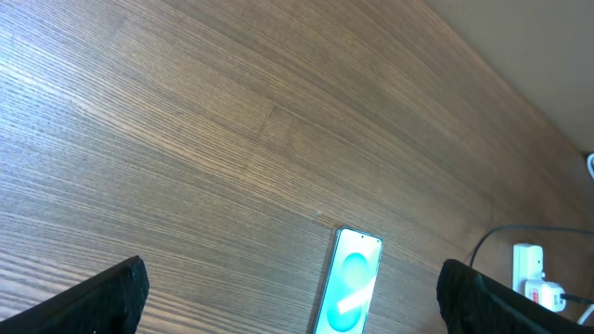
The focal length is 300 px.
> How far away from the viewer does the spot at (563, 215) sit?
around 62.3 centimetres
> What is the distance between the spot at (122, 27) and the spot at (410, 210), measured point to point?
around 40.7 centimetres
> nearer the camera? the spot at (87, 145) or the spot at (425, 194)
the spot at (87, 145)
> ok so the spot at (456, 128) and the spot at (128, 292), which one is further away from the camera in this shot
the spot at (456, 128)
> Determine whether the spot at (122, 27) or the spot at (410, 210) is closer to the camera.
the spot at (122, 27)
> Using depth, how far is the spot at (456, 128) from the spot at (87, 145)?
around 49.7 centimetres
